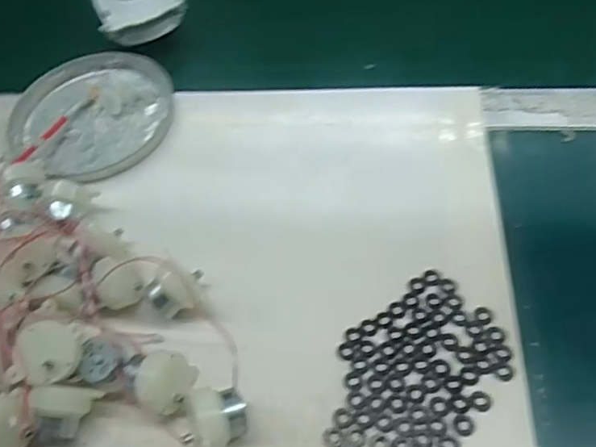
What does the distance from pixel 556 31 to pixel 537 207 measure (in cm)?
68.8

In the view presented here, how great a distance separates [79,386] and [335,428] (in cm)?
13.8

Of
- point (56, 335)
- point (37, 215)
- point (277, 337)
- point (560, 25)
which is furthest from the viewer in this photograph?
point (560, 25)

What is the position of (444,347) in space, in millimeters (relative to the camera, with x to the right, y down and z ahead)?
(79, 68, 311)

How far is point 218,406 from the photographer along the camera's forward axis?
26.8 centimetres

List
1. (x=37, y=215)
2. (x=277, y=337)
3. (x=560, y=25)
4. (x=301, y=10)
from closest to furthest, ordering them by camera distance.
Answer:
(x=277, y=337), (x=37, y=215), (x=560, y=25), (x=301, y=10)

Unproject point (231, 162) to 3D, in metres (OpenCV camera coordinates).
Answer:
(-0.050, -0.044, 0.405)

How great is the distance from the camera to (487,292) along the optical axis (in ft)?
1.079

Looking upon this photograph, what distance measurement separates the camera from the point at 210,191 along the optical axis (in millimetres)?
389

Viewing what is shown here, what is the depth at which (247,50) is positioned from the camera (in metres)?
1.025

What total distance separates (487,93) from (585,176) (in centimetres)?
9.1

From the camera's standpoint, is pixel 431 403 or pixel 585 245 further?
pixel 585 245

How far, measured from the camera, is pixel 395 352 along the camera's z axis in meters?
0.310

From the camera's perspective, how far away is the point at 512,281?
334 mm

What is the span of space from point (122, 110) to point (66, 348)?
22.5 cm

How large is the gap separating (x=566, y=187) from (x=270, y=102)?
0.215 meters

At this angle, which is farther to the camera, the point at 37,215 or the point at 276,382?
the point at 37,215

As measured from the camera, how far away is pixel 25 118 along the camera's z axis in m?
0.433

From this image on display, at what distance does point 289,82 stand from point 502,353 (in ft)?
2.749

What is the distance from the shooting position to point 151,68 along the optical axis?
1.478ft

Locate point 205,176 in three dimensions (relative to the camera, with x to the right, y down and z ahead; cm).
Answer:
(-6.7, -3.4, 39.6)

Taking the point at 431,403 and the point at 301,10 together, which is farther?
the point at 301,10

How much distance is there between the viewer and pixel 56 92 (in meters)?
0.453
